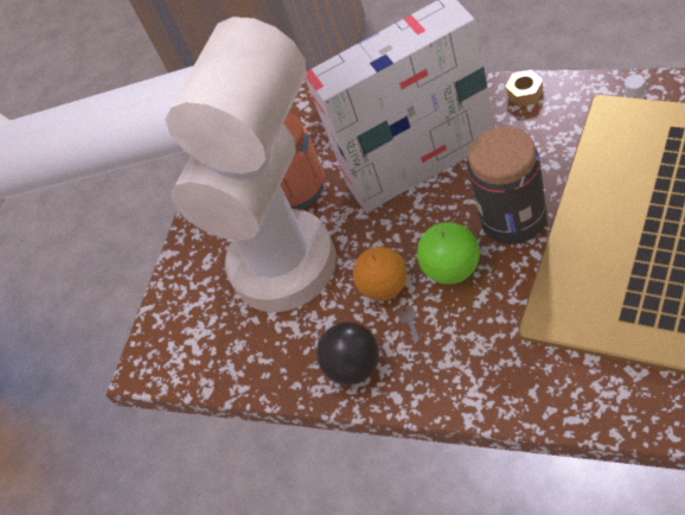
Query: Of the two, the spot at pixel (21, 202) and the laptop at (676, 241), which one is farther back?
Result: the spot at pixel (21, 202)
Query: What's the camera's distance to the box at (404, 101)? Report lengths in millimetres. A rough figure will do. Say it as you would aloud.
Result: one thousand sixty-six millimetres
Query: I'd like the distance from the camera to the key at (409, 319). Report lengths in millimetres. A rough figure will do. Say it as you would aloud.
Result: one thousand sixty-seven millimetres
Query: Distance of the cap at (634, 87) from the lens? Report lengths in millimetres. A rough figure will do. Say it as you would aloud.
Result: one thousand one hundred fifty-four millimetres
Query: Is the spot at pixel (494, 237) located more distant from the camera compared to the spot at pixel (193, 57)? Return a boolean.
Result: false
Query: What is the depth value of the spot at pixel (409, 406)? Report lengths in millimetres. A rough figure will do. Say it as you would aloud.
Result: one thousand twelve millimetres
